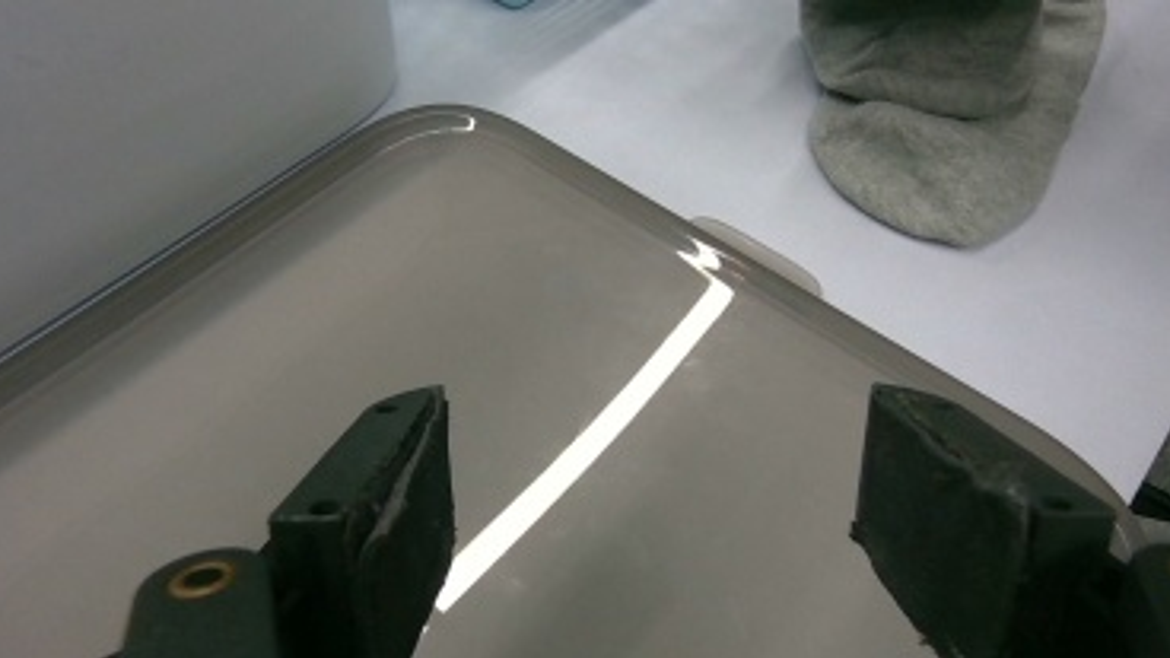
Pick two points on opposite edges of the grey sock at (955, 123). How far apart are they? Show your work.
Actual span ≈ 9.0 cm
Edge pixels: (812, 123), (1073, 123)
Span in the image = 1073 - 812 = 261 px
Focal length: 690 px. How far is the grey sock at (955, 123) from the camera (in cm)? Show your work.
Distance = focal length · actual span / span in the image = 690 · 9.0 / 261 = 23.8 cm
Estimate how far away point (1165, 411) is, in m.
0.18
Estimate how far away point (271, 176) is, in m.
0.20
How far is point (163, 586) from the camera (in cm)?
6.4
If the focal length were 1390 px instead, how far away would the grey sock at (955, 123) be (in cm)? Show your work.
Distance = focal length · actual span / span in the image = 1390 · 9.0 / 261 = 47.9 cm
